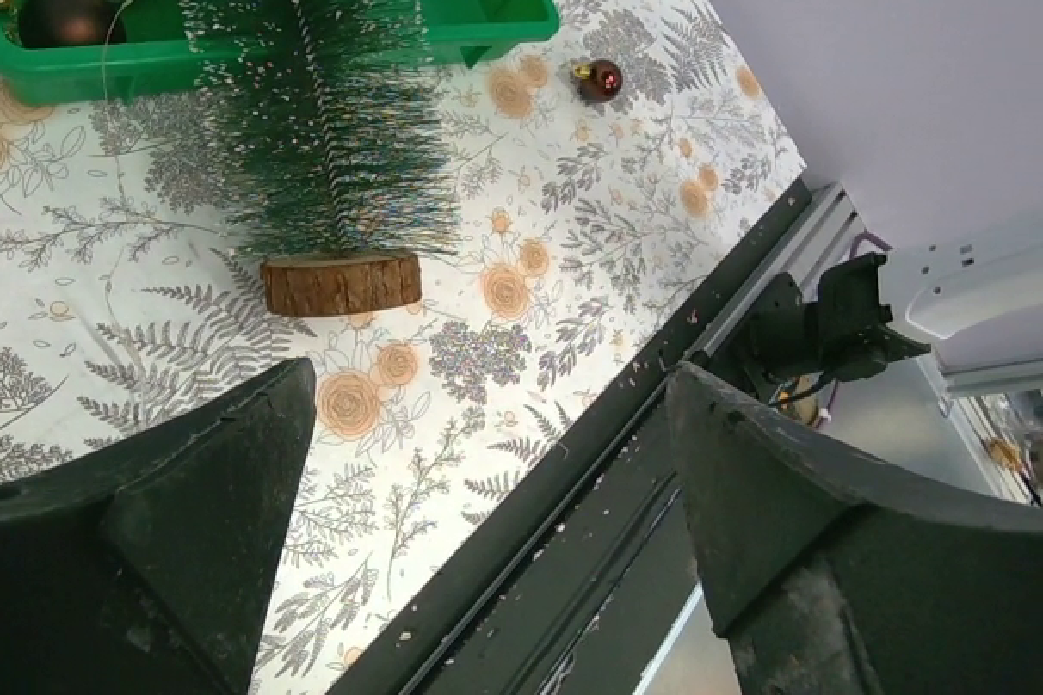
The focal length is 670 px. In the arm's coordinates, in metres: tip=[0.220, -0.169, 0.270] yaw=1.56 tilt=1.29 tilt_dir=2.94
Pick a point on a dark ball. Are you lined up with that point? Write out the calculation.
Dark ball: pixel (62, 14)
Going straight down, the gripper lands at: (222, 472)
Error right in the image ≈ -0.119 m
Error up in the image ≈ 0.207 m
Image right, in the arm's axes = (cos(yaw), sin(yaw)) = (cos(1.56), sin(1.56)) = (0.011, 1.000)
Image up, in the arm's axes = (-sin(yaw), cos(yaw)) = (-1.000, 0.011)
Move = error right × image right + error up × image up = -0.119 × (0.011, 1.000) + 0.207 × (-1.000, 0.011) = (-0.208, -0.117) m
Target = tip + move = (0.220, -0.169) + (-0.208, -0.117) = (0.012, -0.286) m
Length of the move = √((-0.208)² + (-0.117)²) = 0.239 m
Lined up (within 0.02 m)? 0.239 ≥ 0.02, so no
